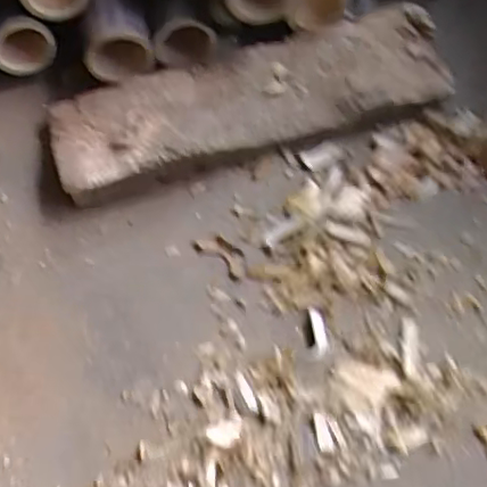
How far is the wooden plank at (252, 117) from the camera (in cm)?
60.9
